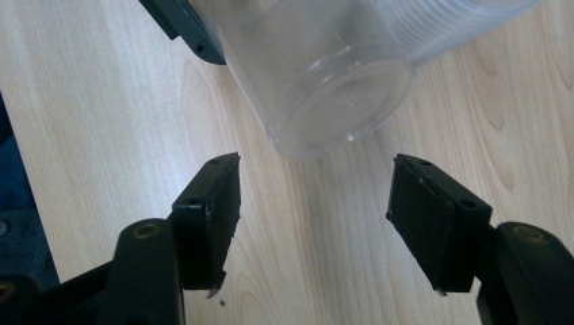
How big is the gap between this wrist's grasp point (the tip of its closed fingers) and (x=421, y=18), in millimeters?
108

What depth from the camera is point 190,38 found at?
111mm

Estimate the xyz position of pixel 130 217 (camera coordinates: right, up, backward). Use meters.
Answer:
(-0.112, -0.040, -0.212)

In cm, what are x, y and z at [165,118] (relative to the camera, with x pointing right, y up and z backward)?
(-8.6, 3.1, -20.9)

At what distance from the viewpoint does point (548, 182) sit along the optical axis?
23.8 centimetres

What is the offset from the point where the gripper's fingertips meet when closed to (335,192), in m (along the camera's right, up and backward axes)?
(0.028, -0.017, -0.110)

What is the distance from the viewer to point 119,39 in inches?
7.97

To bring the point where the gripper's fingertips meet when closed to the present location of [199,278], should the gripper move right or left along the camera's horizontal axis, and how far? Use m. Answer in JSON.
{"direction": "left", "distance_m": 0.031}

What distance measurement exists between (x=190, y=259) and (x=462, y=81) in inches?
9.33

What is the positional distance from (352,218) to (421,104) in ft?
0.333

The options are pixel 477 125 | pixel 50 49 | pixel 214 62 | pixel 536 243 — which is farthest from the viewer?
pixel 477 125

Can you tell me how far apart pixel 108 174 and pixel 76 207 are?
3.3 centimetres

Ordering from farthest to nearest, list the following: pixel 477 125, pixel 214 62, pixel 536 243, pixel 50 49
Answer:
pixel 477 125 > pixel 50 49 > pixel 214 62 > pixel 536 243

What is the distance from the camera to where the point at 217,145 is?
0.699 ft

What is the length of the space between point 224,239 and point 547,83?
28.3 centimetres

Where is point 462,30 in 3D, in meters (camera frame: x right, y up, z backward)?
(0.090, 0.067, -0.149)

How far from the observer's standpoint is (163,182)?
212 millimetres

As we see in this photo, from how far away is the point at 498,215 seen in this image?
0.236 m

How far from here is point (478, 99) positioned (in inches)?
8.96

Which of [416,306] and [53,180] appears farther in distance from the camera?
[416,306]

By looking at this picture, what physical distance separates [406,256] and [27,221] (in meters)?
0.309

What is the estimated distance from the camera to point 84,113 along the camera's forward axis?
0.204 m

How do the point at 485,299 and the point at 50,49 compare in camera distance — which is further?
the point at 50,49

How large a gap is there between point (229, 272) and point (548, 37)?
307 millimetres

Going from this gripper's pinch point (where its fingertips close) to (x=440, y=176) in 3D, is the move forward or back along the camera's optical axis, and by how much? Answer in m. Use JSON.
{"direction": "back", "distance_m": 0.028}

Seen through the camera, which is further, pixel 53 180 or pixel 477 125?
pixel 477 125

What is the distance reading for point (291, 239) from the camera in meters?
0.222
